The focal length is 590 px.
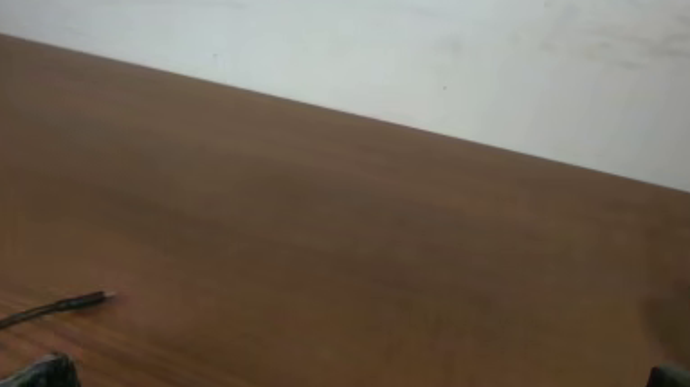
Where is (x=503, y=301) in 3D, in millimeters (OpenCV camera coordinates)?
(109, 74, 398)

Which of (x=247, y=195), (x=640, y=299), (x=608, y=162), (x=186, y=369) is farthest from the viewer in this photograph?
(x=608, y=162)

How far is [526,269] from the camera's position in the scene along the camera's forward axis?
432 mm

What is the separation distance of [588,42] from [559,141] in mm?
104

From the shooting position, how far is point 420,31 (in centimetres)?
58.6

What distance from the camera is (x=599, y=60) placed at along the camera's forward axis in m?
0.545

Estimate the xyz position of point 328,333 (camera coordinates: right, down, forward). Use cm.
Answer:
(-0.9, 8.4, 35.4)

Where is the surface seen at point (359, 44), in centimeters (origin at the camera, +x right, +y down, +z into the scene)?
(1.6, -15.8, 61.3)

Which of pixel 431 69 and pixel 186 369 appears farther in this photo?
pixel 431 69

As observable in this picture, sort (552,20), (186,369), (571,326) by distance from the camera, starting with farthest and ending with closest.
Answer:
1. (552,20)
2. (571,326)
3. (186,369)

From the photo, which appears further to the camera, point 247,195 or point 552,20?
point 552,20

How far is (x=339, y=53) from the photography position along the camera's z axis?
624mm

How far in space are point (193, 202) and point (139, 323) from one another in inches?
5.34

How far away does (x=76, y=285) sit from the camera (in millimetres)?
368

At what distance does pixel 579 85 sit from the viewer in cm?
56.1

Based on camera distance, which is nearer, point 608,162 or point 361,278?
point 361,278

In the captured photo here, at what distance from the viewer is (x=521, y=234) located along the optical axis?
1.557ft

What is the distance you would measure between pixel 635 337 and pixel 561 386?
0.262 feet

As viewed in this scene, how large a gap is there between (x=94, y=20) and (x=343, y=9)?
31.4cm

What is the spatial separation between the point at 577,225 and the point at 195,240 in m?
0.315

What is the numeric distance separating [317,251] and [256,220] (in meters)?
0.059

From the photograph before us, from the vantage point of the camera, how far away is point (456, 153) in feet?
1.940

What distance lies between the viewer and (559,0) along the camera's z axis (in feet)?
1.746
